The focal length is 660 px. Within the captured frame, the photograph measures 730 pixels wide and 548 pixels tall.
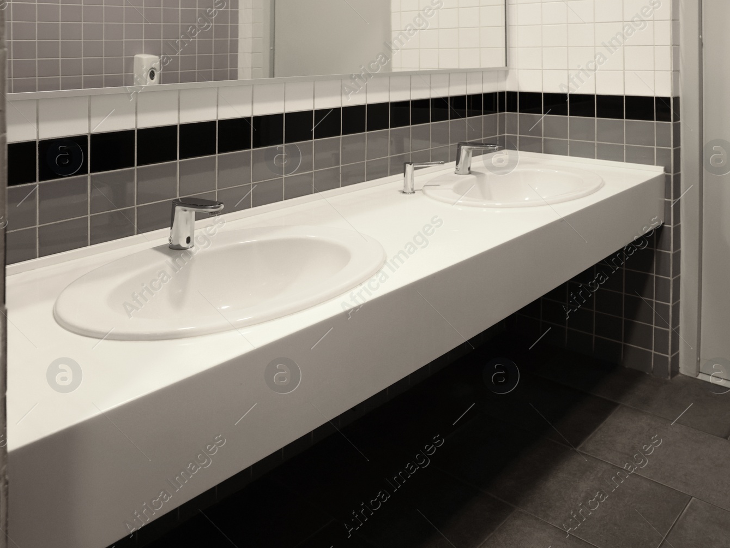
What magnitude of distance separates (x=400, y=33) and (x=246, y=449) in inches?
62.7

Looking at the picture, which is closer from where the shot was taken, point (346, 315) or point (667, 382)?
point (346, 315)

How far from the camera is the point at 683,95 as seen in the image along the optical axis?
230cm

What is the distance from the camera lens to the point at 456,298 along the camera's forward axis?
1419 millimetres

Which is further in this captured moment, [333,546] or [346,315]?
[333,546]

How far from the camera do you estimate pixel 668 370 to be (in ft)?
8.24

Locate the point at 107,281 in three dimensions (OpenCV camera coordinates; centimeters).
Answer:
(-47, 1, 123)

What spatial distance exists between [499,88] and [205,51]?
1.47m

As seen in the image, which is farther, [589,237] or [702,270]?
[702,270]

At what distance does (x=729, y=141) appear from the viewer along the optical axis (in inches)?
88.9

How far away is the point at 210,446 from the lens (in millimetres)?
955

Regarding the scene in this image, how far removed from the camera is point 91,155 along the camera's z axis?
1.39 metres

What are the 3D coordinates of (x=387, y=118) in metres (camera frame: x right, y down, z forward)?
(0.07, -0.50, 2.12)

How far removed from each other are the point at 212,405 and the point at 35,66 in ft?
2.57

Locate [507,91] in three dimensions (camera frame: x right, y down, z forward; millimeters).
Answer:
(590, -754, 2686)

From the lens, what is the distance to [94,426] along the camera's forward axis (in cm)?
82

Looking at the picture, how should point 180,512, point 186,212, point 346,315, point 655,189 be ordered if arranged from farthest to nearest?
1. point 655,189
2. point 180,512
3. point 186,212
4. point 346,315

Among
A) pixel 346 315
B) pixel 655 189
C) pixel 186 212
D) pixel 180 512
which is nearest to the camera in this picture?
pixel 346 315

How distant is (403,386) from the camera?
2.45 m

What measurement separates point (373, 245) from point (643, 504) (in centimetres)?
108

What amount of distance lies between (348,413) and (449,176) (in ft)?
2.90

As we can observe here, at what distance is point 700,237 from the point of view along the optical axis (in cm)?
240

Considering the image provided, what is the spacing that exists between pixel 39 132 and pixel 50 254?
245 millimetres
